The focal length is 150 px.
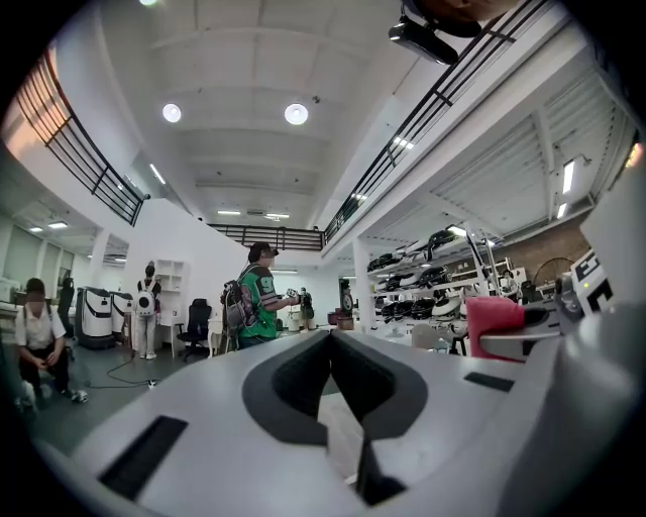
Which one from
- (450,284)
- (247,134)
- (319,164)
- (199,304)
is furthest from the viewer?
(319,164)

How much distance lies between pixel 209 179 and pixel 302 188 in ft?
13.81

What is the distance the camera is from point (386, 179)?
2090 millimetres

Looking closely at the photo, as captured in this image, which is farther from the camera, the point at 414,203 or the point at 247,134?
the point at 247,134

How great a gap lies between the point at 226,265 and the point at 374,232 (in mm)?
3337

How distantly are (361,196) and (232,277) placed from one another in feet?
11.42

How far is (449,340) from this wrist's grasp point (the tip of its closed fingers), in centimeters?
180.3

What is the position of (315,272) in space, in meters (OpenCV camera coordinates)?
(-0.485, 0.638, 6.327)

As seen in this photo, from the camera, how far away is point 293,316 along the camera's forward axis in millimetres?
5635

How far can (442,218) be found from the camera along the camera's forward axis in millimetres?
2925

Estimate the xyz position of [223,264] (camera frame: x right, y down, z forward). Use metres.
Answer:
(-2.313, 0.160, 3.022)

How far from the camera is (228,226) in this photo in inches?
188.57

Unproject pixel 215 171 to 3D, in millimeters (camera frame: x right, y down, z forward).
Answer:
(-4566, -3522, 4922)

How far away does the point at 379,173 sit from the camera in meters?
2.90

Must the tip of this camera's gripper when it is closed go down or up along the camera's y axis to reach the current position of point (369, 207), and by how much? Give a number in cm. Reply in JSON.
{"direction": "up", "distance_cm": 93.5}

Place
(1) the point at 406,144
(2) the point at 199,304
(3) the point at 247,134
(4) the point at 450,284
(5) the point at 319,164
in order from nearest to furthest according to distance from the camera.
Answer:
(4) the point at 450,284, (1) the point at 406,144, (2) the point at 199,304, (3) the point at 247,134, (5) the point at 319,164

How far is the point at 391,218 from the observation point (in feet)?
8.10

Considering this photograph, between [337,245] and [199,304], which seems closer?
[199,304]

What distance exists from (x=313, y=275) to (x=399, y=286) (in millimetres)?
4437

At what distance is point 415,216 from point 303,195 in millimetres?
5566

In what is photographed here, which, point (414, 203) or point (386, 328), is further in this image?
point (386, 328)

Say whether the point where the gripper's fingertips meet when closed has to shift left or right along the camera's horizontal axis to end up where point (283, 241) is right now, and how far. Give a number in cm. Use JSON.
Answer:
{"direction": "left", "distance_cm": 156.7}

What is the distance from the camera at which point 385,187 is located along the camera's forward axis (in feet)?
6.97

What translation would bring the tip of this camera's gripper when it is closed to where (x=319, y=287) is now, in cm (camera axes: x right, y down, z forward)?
(-31.9, 120.6, 610.1)

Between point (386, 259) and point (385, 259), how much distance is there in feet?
0.06

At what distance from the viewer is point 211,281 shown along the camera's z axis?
2.83m

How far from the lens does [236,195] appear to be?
250.44 inches
